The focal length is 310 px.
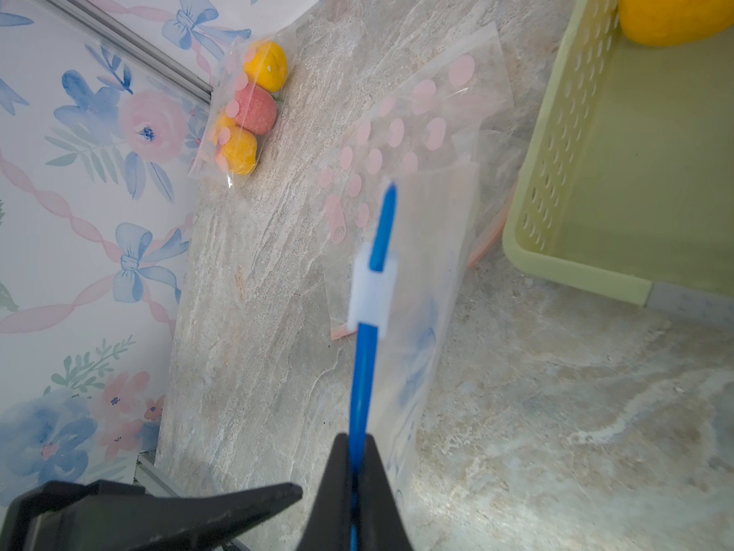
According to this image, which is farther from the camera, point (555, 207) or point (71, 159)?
point (71, 159)

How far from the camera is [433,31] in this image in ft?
1.11

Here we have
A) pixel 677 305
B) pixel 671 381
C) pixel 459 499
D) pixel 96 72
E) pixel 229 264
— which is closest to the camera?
pixel 677 305

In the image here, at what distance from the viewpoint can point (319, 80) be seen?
445 mm

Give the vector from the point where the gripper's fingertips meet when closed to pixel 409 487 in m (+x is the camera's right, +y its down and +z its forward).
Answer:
(0.039, 0.121, 0.175)

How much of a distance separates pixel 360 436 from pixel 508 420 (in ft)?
0.63

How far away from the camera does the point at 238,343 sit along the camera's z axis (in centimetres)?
45.3

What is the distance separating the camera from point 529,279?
0.24m

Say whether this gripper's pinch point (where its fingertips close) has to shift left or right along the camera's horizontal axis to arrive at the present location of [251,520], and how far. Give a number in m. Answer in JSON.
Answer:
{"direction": "left", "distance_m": 0.050}

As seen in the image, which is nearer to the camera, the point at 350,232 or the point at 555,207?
the point at 555,207

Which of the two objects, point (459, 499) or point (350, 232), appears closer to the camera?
point (459, 499)

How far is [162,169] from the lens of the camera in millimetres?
641

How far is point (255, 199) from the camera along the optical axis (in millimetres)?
491

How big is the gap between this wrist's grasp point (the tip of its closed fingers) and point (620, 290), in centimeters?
13.7

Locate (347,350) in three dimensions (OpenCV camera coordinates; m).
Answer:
(-0.022, 0.075, 0.333)

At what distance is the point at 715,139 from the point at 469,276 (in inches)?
6.52

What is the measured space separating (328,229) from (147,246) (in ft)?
1.50

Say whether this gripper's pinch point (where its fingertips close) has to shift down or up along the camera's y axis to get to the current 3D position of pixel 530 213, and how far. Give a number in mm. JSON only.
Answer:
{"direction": "up", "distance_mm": 85}

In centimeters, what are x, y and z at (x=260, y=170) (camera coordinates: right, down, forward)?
(-17.4, -15.9, 49.6)

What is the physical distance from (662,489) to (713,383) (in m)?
0.06

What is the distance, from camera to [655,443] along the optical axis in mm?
190

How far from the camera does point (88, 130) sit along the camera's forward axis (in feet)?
1.79

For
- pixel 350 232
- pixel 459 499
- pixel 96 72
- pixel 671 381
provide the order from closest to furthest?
1. pixel 671 381
2. pixel 459 499
3. pixel 350 232
4. pixel 96 72

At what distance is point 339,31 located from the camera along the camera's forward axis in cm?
43.6

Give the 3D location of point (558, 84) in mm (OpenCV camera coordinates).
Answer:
(107, -99, 176)

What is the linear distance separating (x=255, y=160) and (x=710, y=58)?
0.49m

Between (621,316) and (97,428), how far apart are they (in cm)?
76.2
